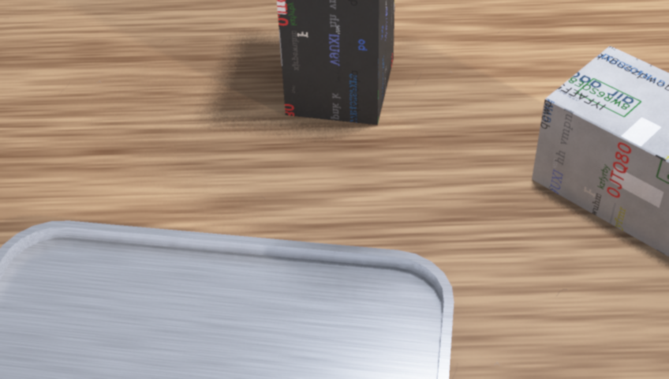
Query: Depth of pixel <591, 73> from the viewer in cm?
Result: Somewhere near 63.7 cm.
Query: What's the depth to pixel <234, 319> in cm?
Result: I'd say 58.9 cm.
Query: Camera-to-pixel <313, 275> range in cm?
Result: I'd say 61.2 cm.
Query: What's the distance between pixel <207, 344> and pixel <264, 377> in cm?
Result: 4.2 cm or so.
Query: How far off is pixel <264, 377> from whoever took this picture in cm?
Result: 55.9 cm.
